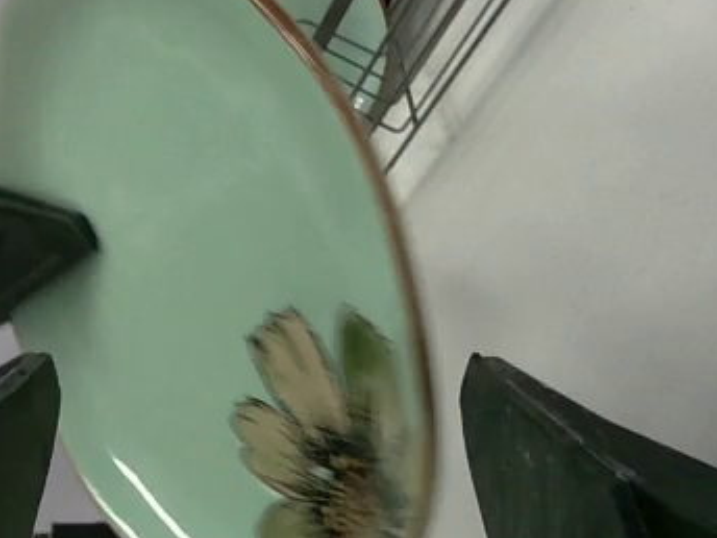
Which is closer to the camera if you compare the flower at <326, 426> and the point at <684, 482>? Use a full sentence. In this photo, of the flower at <326, 426> and the point at <684, 482>, the one closer to the camera is the point at <684, 482>.
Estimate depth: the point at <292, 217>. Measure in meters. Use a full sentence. The estimated depth of the point at <292, 217> from the camera is 0.181 m.
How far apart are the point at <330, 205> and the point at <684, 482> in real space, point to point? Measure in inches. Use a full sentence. The Euclidean distance from the point at <330, 205> to the point at <684, 482> measures 3.7 in.
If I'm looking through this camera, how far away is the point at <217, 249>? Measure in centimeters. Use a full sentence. Looking through the camera, the point at <217, 249> is about 21.3 cm away.
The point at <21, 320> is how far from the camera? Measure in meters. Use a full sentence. The range from the camera to the point at <21, 320> is 0.281 m.
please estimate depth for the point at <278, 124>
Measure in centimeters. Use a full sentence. Along the camera's viewing axis, the point at <278, 124> is 17.4 cm out.
